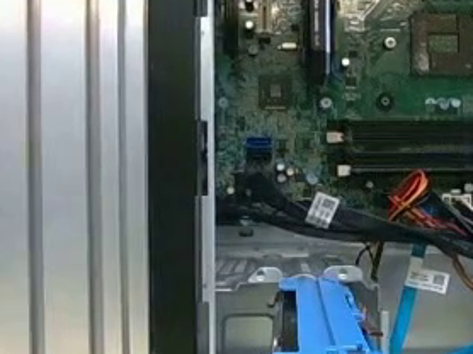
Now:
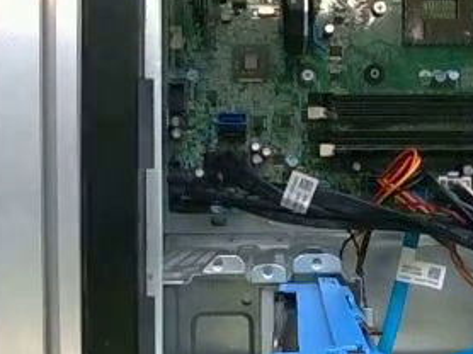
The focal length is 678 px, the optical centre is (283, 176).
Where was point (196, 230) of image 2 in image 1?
[226, 241]
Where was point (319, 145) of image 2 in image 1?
[336, 166]
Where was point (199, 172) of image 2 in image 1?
[230, 190]
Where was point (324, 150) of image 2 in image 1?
[341, 171]
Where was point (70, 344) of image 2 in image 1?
[113, 342]
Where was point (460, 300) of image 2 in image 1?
[461, 303]
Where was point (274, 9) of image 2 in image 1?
[296, 44]
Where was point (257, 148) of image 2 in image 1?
[282, 169]
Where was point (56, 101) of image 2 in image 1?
[100, 124]
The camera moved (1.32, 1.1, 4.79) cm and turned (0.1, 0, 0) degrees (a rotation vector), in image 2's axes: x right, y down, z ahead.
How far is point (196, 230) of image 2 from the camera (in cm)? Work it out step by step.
Same point in image 1: (226, 241)
Lens distortion: small
Corrected for the turn = (226, 241) rotated by (-0.1, 0, 0) degrees = (226, 242)
Disparity in x = 226 - 196 = 30 px
Pixels from centre = 226 - 283 = -57 px
Depth = (focal length * move right - pixels from centre * move ahead) / disparity = (678 * 1.32 - (-57) * 4.79) / 30 = (894.96 - (-273.03)) / 30 = 1167.99 / 30 = 38.9 cm
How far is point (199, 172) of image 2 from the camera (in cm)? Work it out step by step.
Same point in image 1: (230, 190)
Lens distortion: small
Corrected for the turn = (230, 190) rotated by (-0.1, 0, 0) degrees = (230, 191)
Disparity in x = 230 - 199 = 31 px
Pixels from centre = 230 - 283 = -53 px
Depth = (focal length * move right - pixels from centre * move ahead) / disparity = (678 * 1.32 - (-53) * 4.79) / 31 = (894.96 - (-253.87)) / 31 = 1148.83 / 31 = 37.1 cm
